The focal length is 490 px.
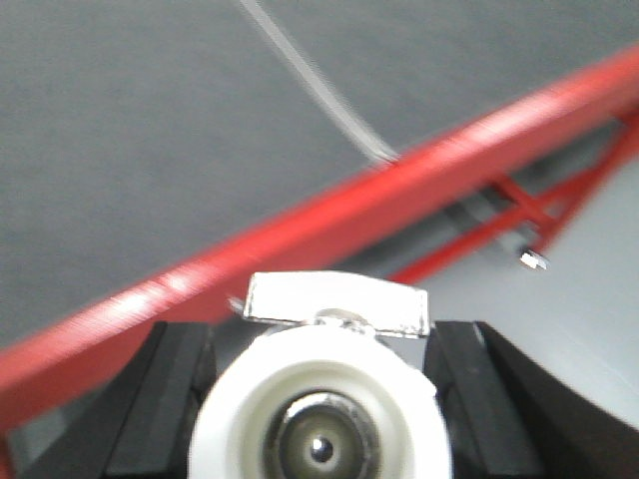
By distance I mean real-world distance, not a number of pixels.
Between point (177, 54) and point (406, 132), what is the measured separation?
372 millimetres

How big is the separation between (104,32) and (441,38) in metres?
0.460

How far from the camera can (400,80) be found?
0.601m

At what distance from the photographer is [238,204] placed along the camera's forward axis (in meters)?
0.553

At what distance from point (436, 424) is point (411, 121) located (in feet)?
1.697

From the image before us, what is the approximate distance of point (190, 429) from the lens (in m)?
0.087

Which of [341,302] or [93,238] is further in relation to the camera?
[93,238]

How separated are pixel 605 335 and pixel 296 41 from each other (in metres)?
0.951

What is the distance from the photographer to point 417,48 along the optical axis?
60.7 cm

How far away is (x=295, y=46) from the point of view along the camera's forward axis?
640mm

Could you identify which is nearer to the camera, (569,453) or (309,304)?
(569,453)

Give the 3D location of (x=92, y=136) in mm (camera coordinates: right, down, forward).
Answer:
(-283, -109, 621)

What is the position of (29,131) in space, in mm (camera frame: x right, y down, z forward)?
(-364, -116, 628)

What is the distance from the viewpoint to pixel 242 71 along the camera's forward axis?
0.693 meters

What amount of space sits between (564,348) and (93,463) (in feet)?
3.972

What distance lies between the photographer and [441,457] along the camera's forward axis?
80 mm

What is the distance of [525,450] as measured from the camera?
78mm

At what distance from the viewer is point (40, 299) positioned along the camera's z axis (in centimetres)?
49.1

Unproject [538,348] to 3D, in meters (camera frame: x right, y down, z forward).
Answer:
(0.485, 0.278, 1.099)

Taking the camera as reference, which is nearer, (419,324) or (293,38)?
(419,324)

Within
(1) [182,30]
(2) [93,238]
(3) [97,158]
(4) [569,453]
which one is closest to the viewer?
(4) [569,453]

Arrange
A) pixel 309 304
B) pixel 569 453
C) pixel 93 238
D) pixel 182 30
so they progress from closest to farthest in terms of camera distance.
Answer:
pixel 569 453
pixel 309 304
pixel 93 238
pixel 182 30

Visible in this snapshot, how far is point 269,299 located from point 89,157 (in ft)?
1.829
